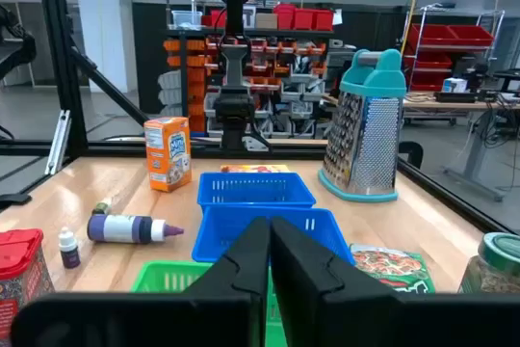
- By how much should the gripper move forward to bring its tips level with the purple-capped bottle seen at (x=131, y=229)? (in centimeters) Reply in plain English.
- The forward distance from the fingertips along the gripper's pointing direction to the purple-capped bottle seen at (x=131, y=229) is 24.4 centimeters.
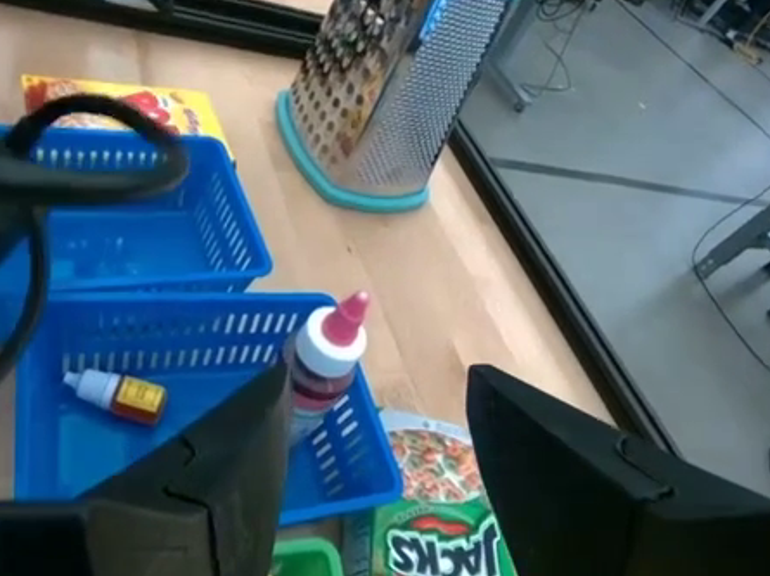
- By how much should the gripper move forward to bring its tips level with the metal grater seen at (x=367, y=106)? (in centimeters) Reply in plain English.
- The forward distance from the fingertips along the gripper's pointing direction to the metal grater seen at (x=367, y=106) is 32.9 centimeters.
